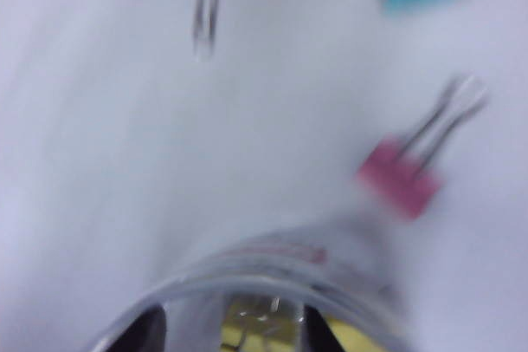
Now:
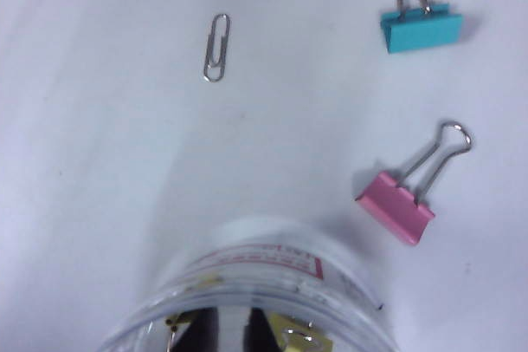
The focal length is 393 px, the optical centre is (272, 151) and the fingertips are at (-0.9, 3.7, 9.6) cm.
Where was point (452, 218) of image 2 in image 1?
[460, 187]
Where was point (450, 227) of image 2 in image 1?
[459, 197]
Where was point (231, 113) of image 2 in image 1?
[224, 89]
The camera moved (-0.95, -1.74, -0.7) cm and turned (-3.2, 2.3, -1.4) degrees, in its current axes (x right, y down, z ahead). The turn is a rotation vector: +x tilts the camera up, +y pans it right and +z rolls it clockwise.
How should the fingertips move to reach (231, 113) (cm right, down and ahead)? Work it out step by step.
In image 1: (224, 89)
Lens distortion: small
With the camera's turn undone = (224, 89) rotated by (3.2, -2.3, 1.4) degrees = (209, 64)
Shift in y = 64 − 113 = -49 px
Pixels from centre = 64 − 151 = -87 px
Depth = (focal length × move down − pixels from centre × move ahead) ÷ shift = (393 × (-1.74) − (-87) × (-0.7)) ÷ (-49) = (-683.82 − 60.9) ÷ (-49) = -744.72 ÷ (-49) = 15.2 cm
Right of the camera = (x − centre x) × depth ÷ focal length = (231 − 272) × 15.2 ÷ 393 = -1.6 cm
Down from the camera = (y − centre y) × depth ÷ focal length = (113 − 151) × 15.2 ÷ 393 = -1.5 cm
Offset = (right, down, depth) − fingertips = (-1.6, -1.5, 15.2) − (-0.9, 3.7, 9.6) = (-0.7, -5.2, 5.6) cm
Between the fingers? no
